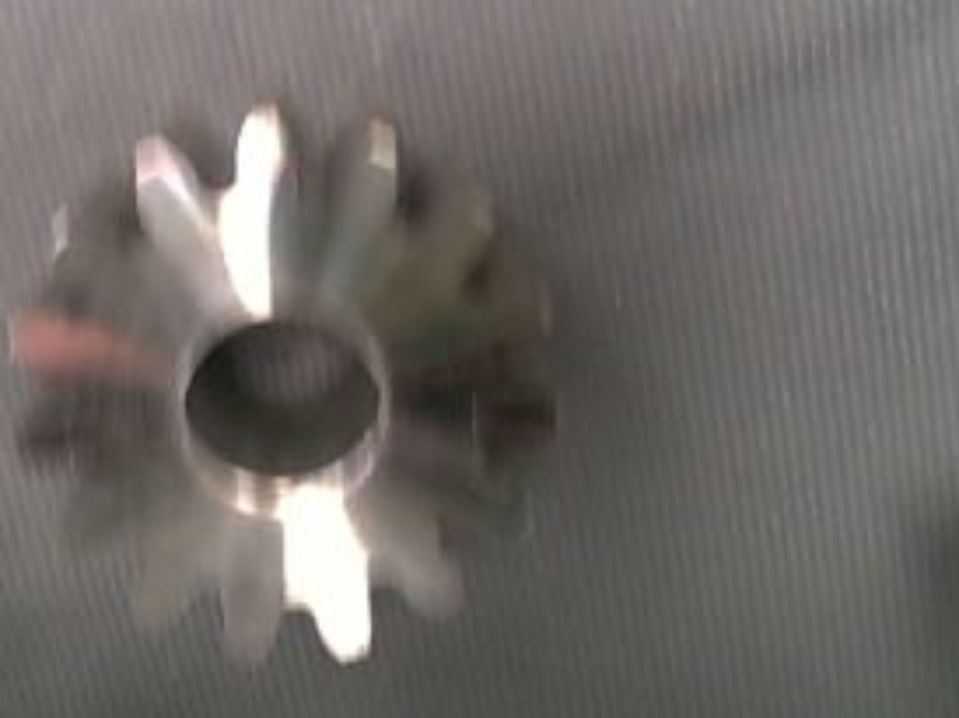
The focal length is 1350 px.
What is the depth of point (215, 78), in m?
0.120
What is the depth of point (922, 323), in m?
0.124
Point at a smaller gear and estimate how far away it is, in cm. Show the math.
Location: (292, 401)
Edges: (40, 383), (544, 383)
Apparent size = 544 − 40 = 504 px
Physical size ≈ 3.8 cm
Distance = focal length × physical size / apparent size = 1350 × 3.8 / 504 = 10.2 cm
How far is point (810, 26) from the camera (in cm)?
11.9
